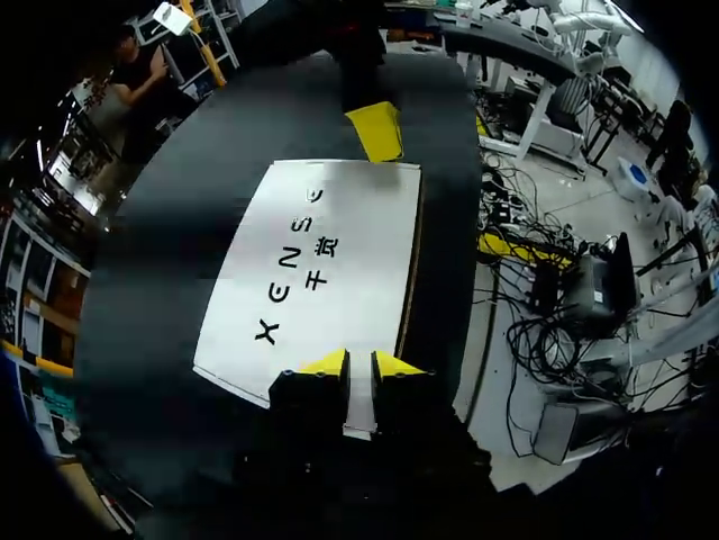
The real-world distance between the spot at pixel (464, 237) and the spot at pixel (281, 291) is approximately 15.6 centimeters.
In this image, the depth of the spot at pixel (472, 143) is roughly 24.2 centimeters.
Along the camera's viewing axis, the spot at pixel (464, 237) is 19.5 centimeters out.
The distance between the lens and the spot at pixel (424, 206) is 21.0 centimeters.
